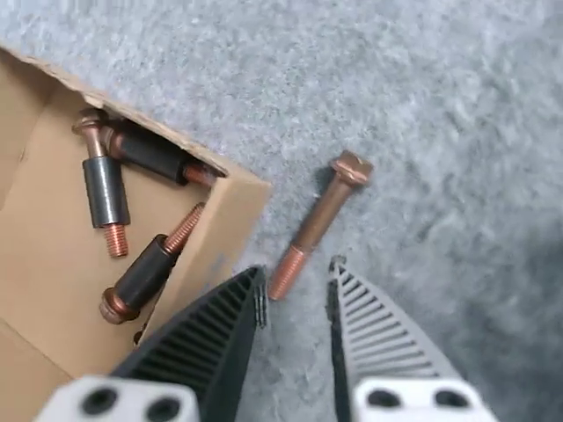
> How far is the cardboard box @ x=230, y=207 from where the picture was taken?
150 millimeters
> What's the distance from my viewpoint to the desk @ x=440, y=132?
164 millimeters
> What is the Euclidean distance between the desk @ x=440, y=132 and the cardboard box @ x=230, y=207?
91 millimeters
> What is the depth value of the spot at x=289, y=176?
184 millimeters
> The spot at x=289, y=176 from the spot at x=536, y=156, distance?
99 millimeters
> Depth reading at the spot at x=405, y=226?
168 millimeters
